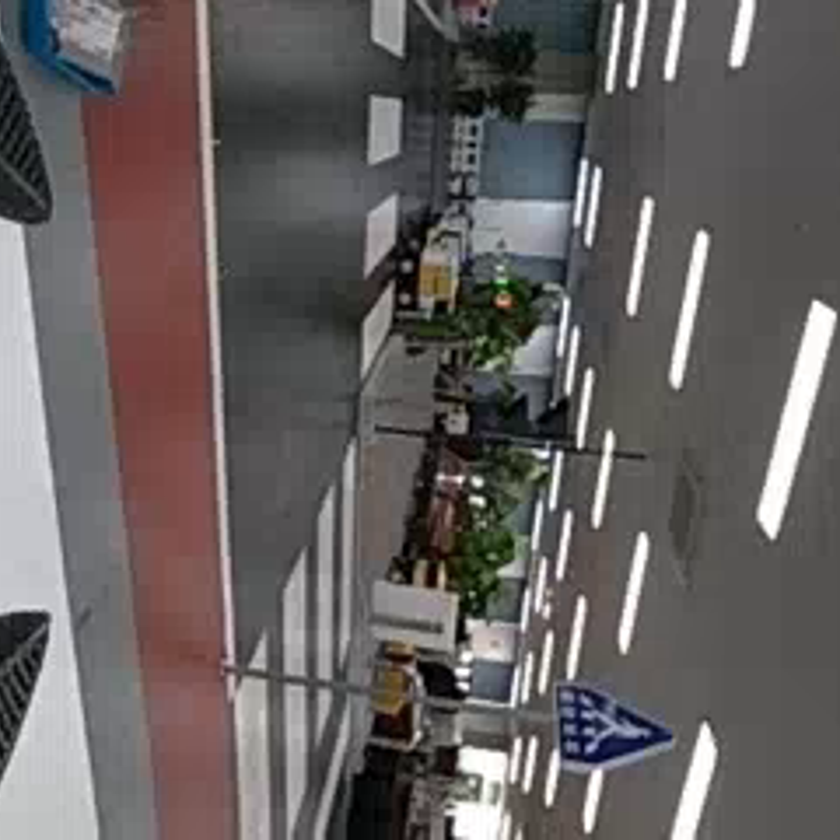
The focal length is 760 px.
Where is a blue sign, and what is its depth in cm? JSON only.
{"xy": [610, 736], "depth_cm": 314.8}
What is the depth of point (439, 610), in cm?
793.9
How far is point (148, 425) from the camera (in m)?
2.632
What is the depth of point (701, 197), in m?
6.072
